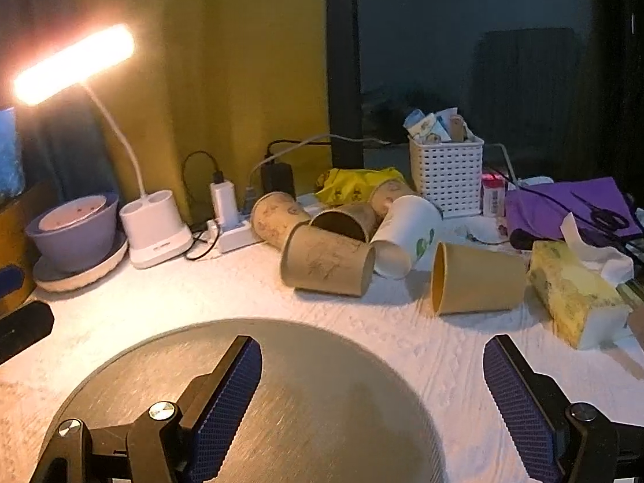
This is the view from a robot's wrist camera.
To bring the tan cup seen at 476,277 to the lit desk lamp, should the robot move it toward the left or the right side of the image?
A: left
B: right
A
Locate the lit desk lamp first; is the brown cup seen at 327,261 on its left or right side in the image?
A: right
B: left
A
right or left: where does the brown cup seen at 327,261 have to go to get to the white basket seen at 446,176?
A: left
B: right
B
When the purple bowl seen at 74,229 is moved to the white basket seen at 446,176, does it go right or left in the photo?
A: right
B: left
A
